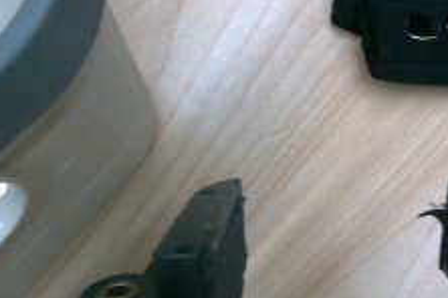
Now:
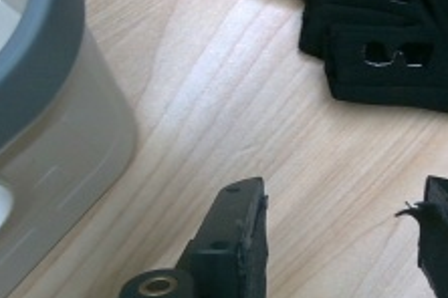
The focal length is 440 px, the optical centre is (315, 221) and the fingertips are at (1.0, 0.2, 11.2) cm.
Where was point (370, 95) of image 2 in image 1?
[411, 74]
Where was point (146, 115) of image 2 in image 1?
[165, 98]
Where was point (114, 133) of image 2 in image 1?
[133, 119]
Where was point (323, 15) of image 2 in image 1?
out of view
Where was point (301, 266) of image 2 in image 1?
[337, 263]
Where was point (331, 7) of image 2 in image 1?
out of view
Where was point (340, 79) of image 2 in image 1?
[380, 56]
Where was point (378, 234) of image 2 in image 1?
[420, 228]
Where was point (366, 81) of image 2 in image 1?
[408, 58]
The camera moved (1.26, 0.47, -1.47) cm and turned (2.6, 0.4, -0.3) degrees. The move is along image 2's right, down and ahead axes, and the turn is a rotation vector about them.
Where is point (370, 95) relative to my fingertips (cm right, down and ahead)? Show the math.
In image 1: (411, 74)
Lens distortion: small
Corrected for the turn = (411, 74) rotated by (-2.6, -0.4, 0.3) degrees = (407, 97)
Shift in x = 407 - 370 = 37 px
Pixels from centre = 407 - 315 = 92 px
Depth = (focal length * move right - pixels from centre * move ahead) / shift = (440 * 1.26 - 92 * (-1.47)) / 37 = (554.4 - (-135.24)) / 37 = 689.64 / 37 = 18.6 cm
Right of the camera = (x - centre x) * depth / focal length = (370 - 315) * 18.6 / 440 = 2.3 cm
Down from the camera = (y - centre y) * depth / focal length = (95 - 221) * 18.6 / 440 = -5.3 cm
Offset = (right, down, depth) - fingertips = (2.3, -5.3, 18.6) - (1.0, 0.2, 11.2) = (1.3, -5.5, 7.4) cm
Between the fingers? no
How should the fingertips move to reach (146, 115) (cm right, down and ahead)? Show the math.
In image 1: (165, 98)
Lens distortion: small
Corrected for the turn = (165, 98) rotated by (-2.6, -0.4, 0.3) degrees = (164, 118)
Shift in x = 164 - 146 = 18 px
Pixels from centre = 164 - 315 = -151 px
Depth = (focal length * move right - pixels from centre * move ahead) / shift = (440 * 1.26 - (-151) * (-1.47)) / 18 = (554.4 - 221.97) / 18 = 332.43 / 18 = 18.5 cm
Right of the camera = (x - centre x) * depth / focal length = (146 - 315) * 18.5 / 440 = -7.1 cm
Down from the camera = (y - centre y) * depth / focal length = (115 - 221) * 18.5 / 440 = -4.5 cm
Offset = (right, down, depth) - fingertips = (-7.1, -4.5, 18.5) - (1.0, 0.2, 11.2) = (-8.1, -4.7, 7.3) cm
Between the fingers? no
